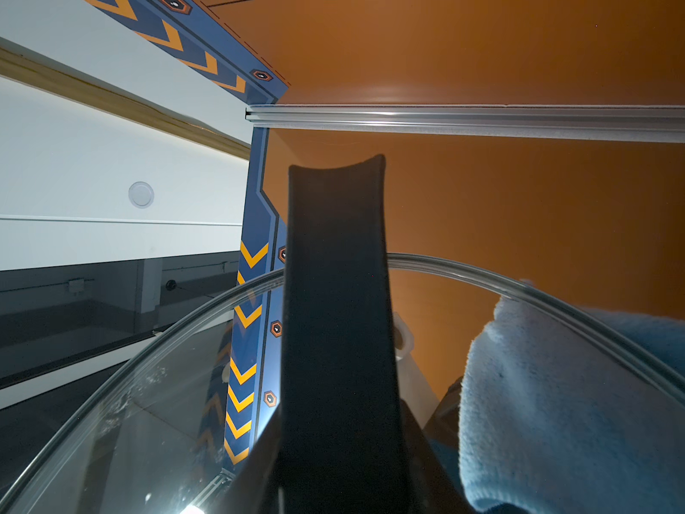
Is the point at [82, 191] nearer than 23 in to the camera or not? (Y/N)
N
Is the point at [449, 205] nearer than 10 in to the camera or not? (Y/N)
N
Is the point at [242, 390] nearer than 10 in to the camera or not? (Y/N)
N
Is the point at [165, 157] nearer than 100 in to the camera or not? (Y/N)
Y
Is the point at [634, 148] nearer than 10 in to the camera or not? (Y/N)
N
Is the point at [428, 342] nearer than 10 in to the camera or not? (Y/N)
N
